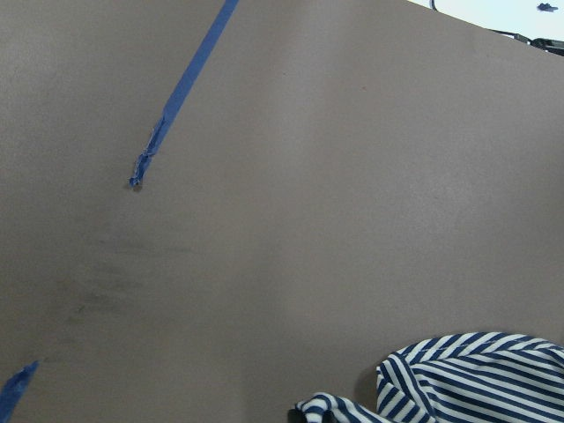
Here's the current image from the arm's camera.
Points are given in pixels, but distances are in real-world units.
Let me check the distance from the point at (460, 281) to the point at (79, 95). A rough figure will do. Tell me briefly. Approximately 27 centimetres.
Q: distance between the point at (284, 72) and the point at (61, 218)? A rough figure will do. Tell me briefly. About 18 centimetres, straight-line.
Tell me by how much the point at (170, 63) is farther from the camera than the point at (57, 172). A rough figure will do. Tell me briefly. About 5 centimetres.
